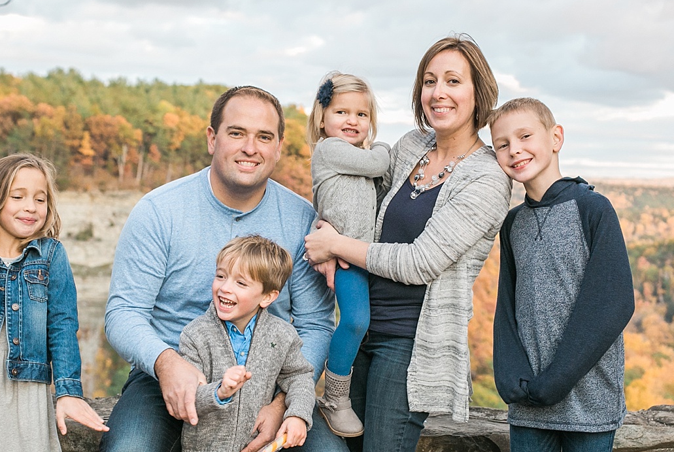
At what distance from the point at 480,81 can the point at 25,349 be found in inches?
64.8

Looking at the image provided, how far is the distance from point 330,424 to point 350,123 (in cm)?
104

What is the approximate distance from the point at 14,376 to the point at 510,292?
1.52 meters

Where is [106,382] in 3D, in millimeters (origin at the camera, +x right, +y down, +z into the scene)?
(-2322, 1575, 7526)

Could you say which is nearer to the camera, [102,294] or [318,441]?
[318,441]

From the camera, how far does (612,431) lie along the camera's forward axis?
87.0 inches

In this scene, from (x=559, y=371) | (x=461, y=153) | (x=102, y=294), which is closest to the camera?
(x=559, y=371)

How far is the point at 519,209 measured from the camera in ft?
7.85

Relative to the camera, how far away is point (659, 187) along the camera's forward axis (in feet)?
28.8

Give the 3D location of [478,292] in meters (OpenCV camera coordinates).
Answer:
(1.35, 0.63, 7.21)

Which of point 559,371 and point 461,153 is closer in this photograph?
point 559,371

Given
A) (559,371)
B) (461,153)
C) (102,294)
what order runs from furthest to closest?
1. (102,294)
2. (461,153)
3. (559,371)

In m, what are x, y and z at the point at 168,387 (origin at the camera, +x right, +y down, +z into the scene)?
(-0.49, 0.47, 2.17)

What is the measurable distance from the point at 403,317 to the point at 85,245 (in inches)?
249

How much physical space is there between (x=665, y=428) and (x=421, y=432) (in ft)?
2.93

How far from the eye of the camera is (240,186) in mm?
2515

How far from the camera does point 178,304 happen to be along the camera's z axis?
8.07ft

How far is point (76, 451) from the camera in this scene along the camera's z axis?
2628 millimetres

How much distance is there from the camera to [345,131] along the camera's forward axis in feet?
8.78

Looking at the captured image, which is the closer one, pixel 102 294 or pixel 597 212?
pixel 597 212

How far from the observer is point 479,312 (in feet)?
23.3

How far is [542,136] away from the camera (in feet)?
7.55

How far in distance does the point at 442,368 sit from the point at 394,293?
0.28 meters
